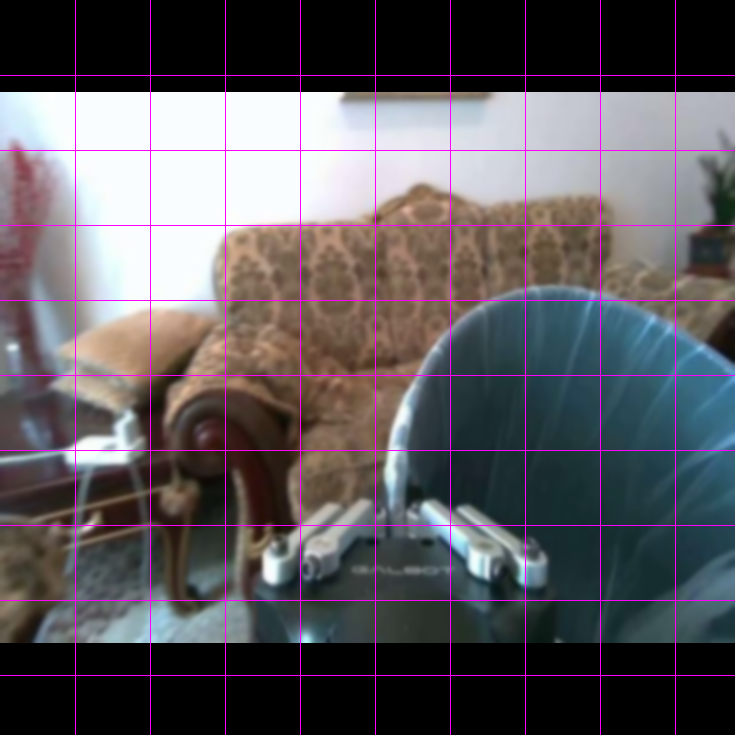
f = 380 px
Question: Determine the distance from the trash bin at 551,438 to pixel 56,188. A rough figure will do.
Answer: 210 cm

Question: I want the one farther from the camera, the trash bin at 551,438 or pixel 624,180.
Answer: Pixel 624,180

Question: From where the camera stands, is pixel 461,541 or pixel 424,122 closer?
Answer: Pixel 461,541

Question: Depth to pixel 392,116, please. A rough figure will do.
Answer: 191 cm

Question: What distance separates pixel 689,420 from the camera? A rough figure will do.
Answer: 23 cm

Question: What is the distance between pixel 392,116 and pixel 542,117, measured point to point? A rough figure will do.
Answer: 90 cm

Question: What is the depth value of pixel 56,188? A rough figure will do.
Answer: 161 cm

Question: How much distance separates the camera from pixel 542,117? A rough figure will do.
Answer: 212 cm

